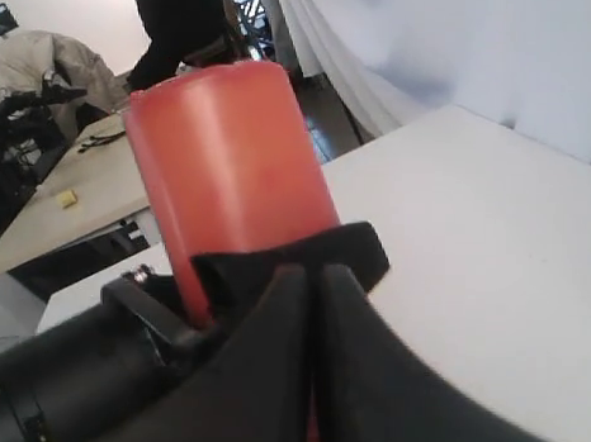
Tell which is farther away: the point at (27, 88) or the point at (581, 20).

The point at (27, 88) is the farther one.

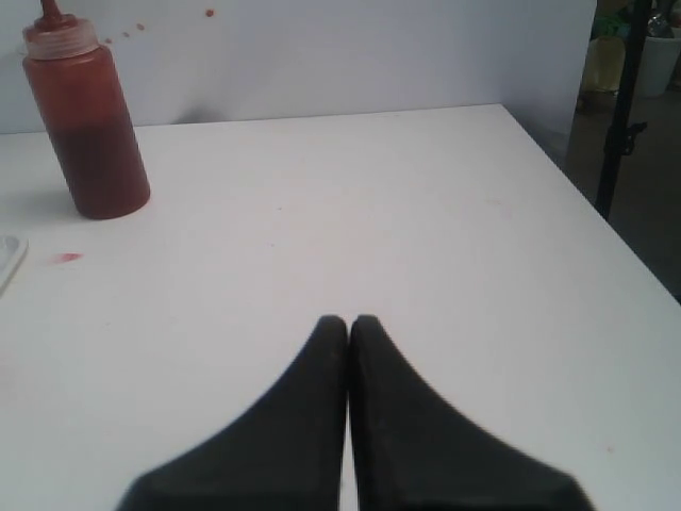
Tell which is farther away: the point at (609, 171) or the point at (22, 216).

The point at (609, 171) is the farther one.

